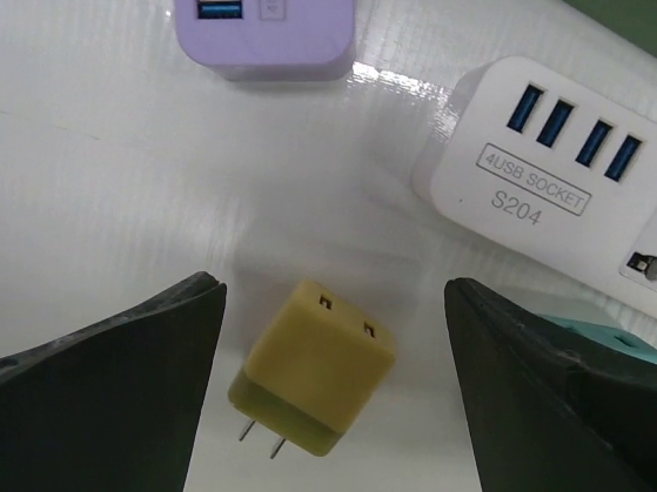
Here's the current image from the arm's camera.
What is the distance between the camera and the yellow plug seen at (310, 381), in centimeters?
14.9 centimeters

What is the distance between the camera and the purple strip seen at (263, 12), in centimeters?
12.0 centimeters

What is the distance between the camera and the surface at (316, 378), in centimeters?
14.9 centimeters

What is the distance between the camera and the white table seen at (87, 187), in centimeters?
16.6 centimeters

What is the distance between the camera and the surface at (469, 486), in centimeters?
18.6 centimeters

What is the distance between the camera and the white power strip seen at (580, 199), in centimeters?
12.7 centimeters

